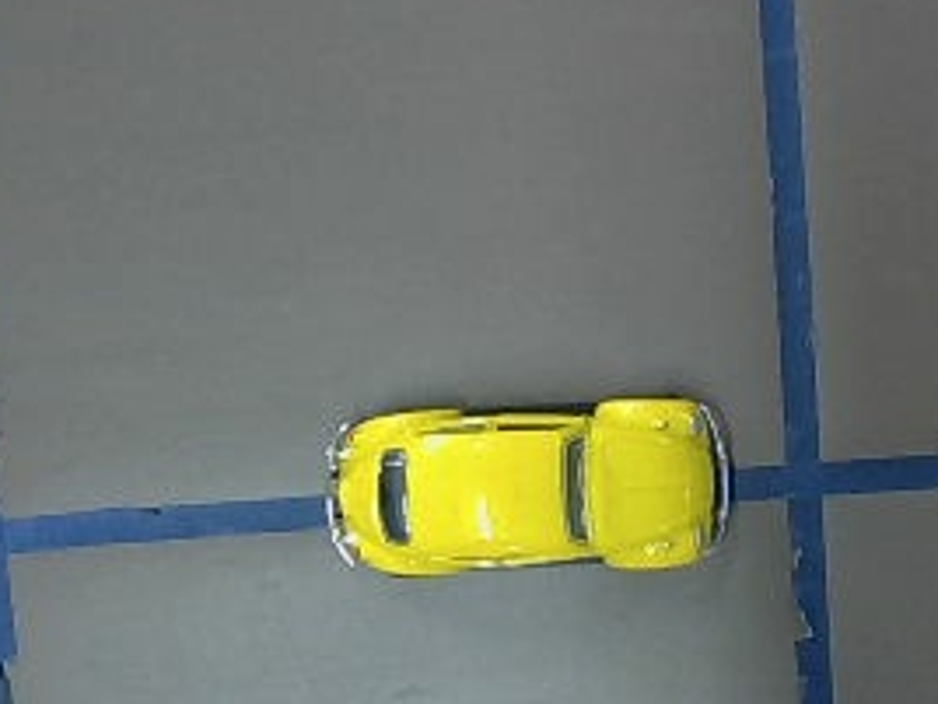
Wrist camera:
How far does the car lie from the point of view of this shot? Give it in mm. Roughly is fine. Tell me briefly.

The estimated depth of the car from the camera is 441mm.

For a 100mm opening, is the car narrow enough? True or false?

true

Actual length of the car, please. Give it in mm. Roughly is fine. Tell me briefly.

Measured along its longest side, the car is about 113mm.

